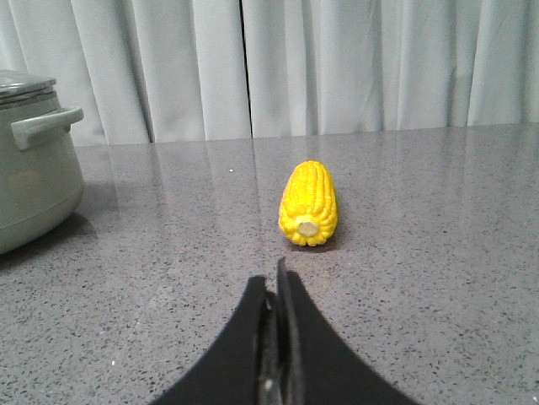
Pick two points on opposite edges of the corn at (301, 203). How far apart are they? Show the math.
Physical size ≈ 5.0 cm
Edge pixels: (280, 203), (338, 203)
Size in pixels = 338 - 280 = 58 px
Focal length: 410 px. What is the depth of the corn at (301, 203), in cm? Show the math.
Distance = focal length · physical size / size in pixels = 410 · 5.0 / 58 = 35.3 cm
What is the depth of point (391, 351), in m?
0.240
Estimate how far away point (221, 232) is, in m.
0.406
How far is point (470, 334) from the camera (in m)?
0.248
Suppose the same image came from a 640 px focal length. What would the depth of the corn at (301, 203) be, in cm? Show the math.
Distance = focal length · physical size / size in pixels = 640 · 5.0 / 58 = 55.2 cm
